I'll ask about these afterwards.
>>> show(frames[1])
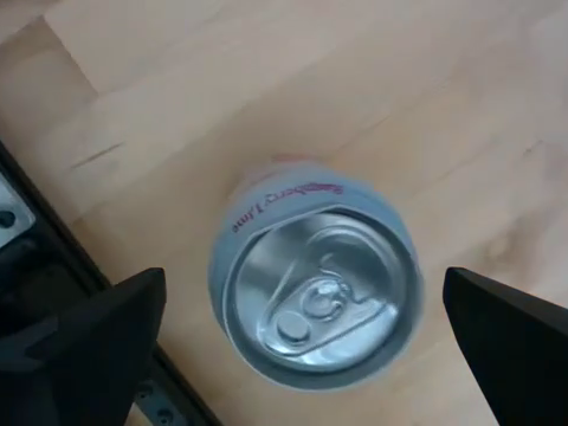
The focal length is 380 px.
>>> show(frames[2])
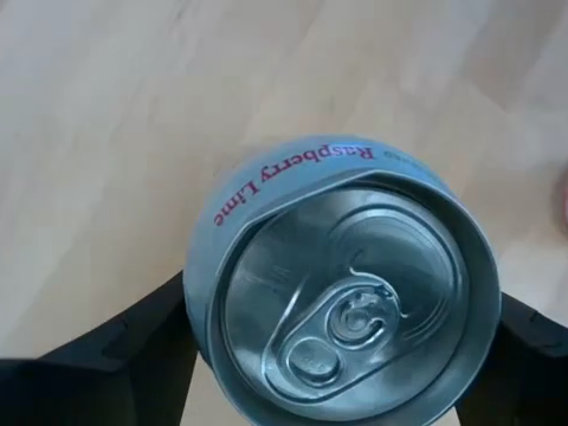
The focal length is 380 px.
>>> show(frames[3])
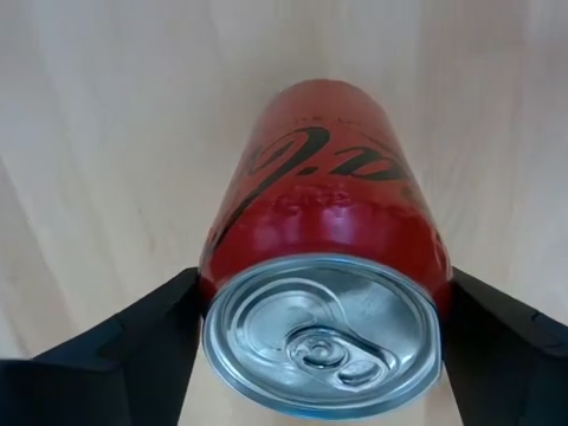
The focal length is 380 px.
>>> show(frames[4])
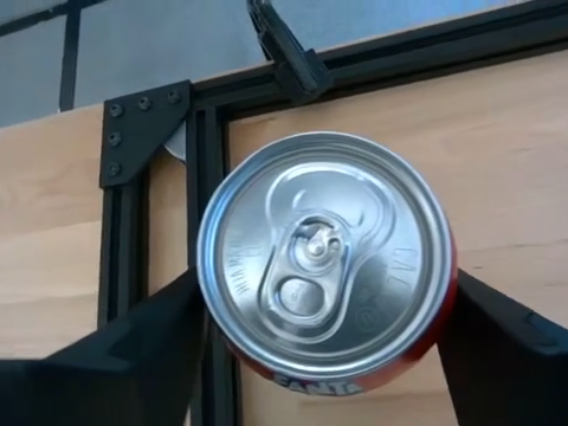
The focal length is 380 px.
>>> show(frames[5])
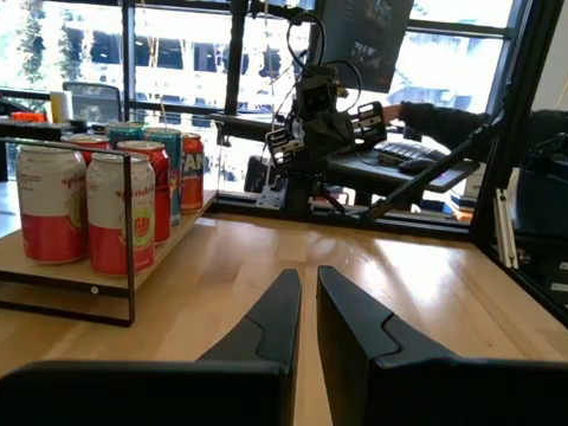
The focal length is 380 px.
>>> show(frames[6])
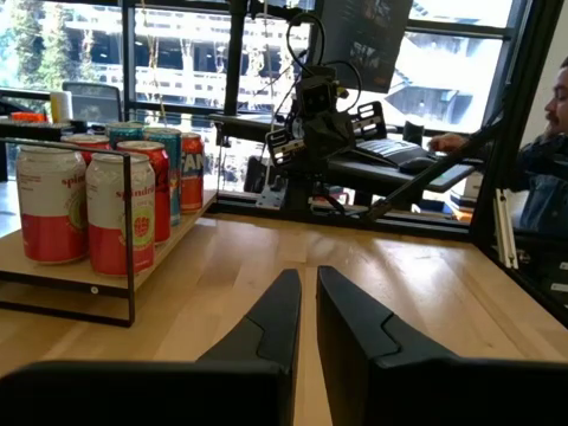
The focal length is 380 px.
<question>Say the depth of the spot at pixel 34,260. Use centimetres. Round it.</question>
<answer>39</answer>
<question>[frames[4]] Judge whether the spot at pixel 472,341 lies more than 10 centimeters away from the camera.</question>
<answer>no</answer>
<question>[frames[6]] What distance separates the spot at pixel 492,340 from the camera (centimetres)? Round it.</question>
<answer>44</answer>
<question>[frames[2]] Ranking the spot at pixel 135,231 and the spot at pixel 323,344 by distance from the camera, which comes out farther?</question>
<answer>spot at pixel 135,231</answer>
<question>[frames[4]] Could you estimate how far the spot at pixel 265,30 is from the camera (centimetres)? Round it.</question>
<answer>22</answer>
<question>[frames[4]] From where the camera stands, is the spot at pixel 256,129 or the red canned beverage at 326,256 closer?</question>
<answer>red canned beverage at 326,256</answer>
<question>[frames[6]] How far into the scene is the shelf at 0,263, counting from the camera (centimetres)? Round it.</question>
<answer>38</answer>
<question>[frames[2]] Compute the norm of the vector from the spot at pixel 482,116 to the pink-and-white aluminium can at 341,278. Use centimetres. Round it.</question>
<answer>24</answer>
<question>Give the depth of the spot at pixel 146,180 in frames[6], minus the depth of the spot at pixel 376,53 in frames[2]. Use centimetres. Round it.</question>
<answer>13</answer>
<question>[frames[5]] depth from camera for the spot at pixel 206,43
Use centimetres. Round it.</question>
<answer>316</answer>
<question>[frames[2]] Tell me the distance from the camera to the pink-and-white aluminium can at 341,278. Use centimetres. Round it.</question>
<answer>7</answer>
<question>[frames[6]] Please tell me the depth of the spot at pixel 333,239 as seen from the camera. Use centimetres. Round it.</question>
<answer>69</answer>
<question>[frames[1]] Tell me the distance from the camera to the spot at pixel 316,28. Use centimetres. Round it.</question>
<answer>20</answer>
